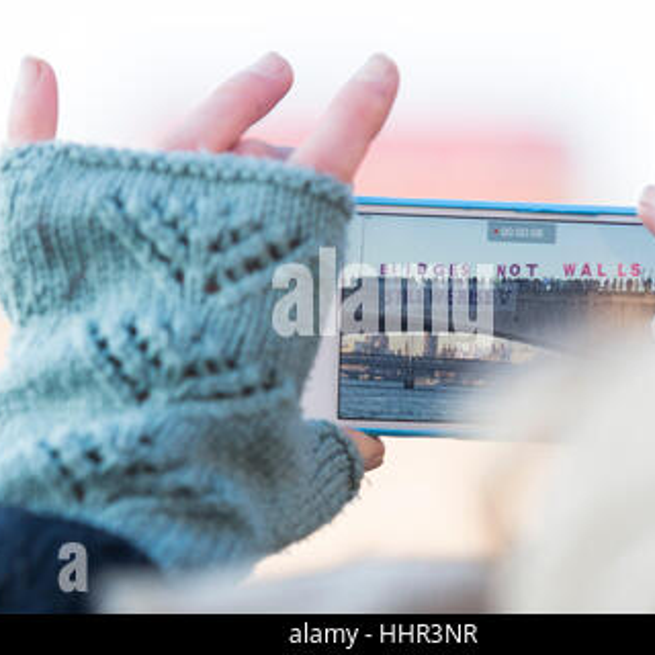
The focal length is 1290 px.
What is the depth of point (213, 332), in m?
0.379
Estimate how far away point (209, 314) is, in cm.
38.0
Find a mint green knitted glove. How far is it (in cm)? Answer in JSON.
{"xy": [160, 353], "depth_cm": 37.3}
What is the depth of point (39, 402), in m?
0.385
